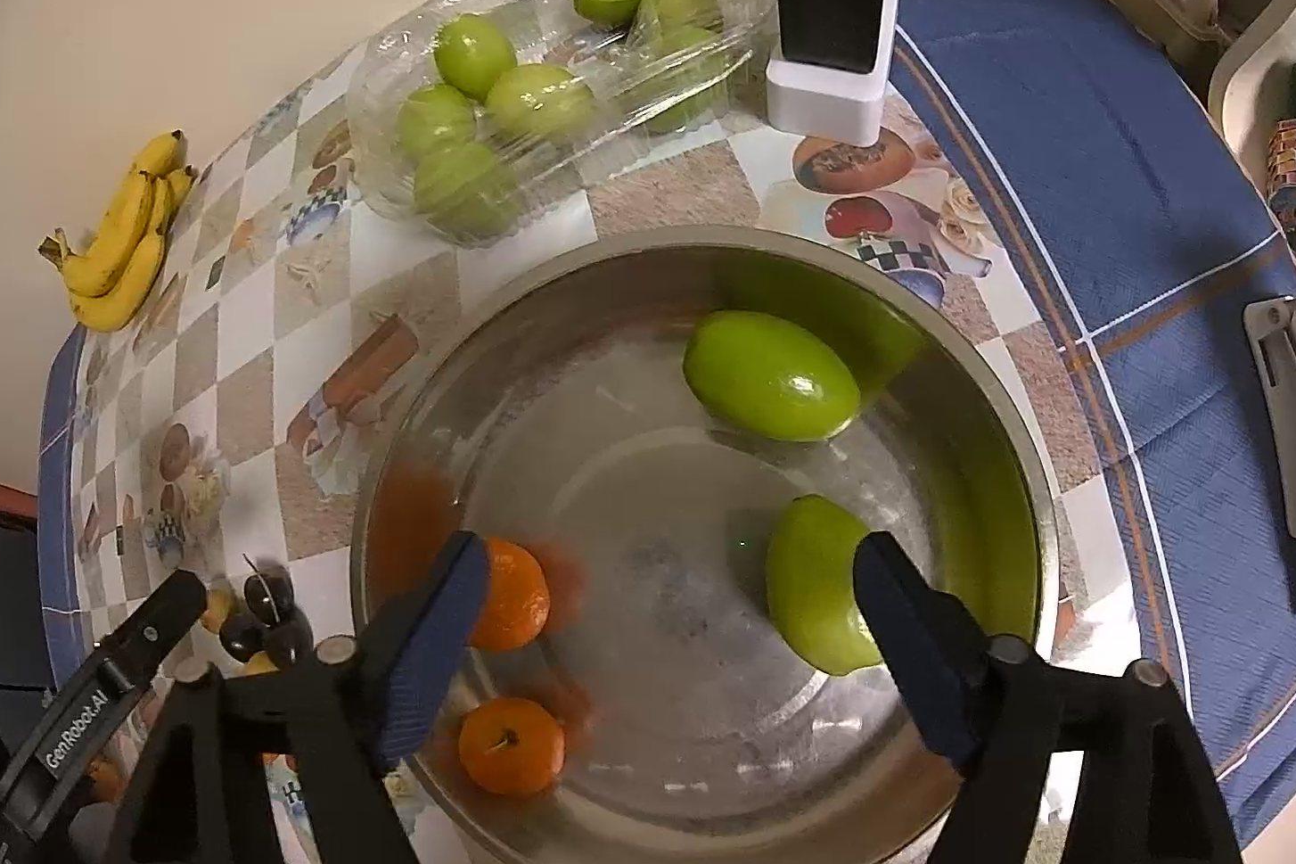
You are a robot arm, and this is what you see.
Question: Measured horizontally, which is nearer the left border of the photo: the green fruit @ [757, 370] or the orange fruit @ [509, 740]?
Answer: The orange fruit

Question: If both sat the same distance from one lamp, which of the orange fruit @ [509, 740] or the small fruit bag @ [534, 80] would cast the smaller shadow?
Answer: The orange fruit

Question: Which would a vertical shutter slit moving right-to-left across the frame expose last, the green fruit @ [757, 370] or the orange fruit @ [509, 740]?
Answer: The orange fruit

